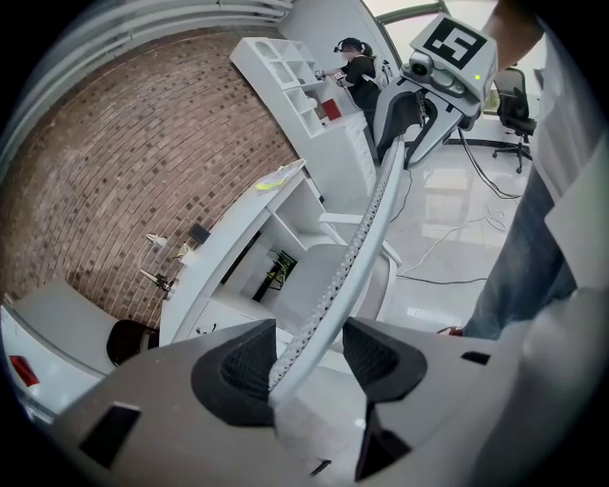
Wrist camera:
distance from the spot at (x=312, y=356) to the spot at (x=392, y=167)?
Options: 18.6 cm | 4.3 cm | 9.0 cm | 38.6 cm
Answer: 18.6 cm
distance from the spot at (x=335, y=188) to the white desk at (x=238, y=238)?
Options: 89.0 cm | 130.6 cm
Answer: 130.6 cm
distance from the spot at (x=382, y=136) to the spot at (x=353, y=326)?
Options: 20.9 cm | 44.0 cm
Answer: 20.9 cm
distance from the spot at (x=206, y=235) to the spot at (x=409, y=192)?
Options: 82.9 cm | 172.9 cm | 360.8 cm
Answer: 172.9 cm
Report the depth value at the white desk at (x=238, y=238).
Options: 58.6 cm | 98.3 cm
Answer: 58.6 cm
